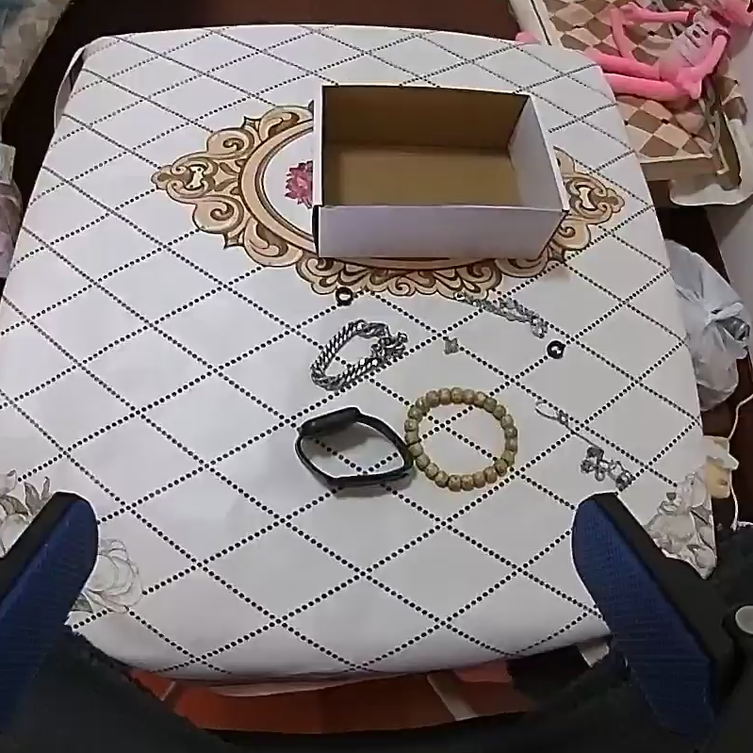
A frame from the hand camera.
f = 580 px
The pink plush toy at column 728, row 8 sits 67.0 cm from the camera.
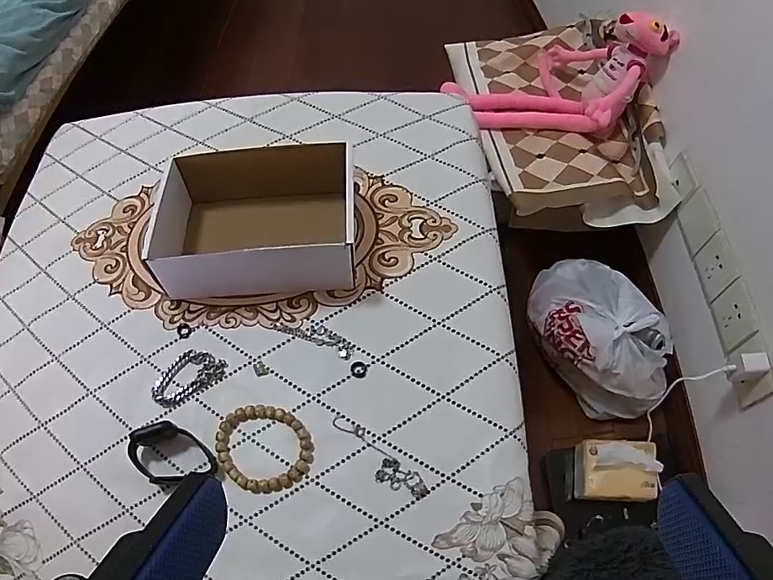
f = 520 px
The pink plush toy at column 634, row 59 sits 79.7 cm from the camera.
